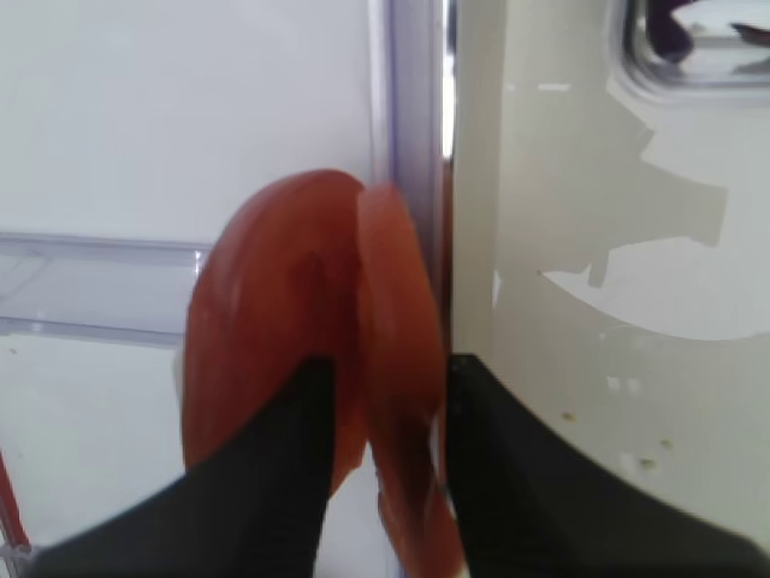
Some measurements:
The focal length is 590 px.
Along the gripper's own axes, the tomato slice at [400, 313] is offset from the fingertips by 0 inches to the right, 1 inch up and 0 inches back.
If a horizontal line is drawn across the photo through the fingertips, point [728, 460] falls below it.
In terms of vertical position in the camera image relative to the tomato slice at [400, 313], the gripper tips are further down.
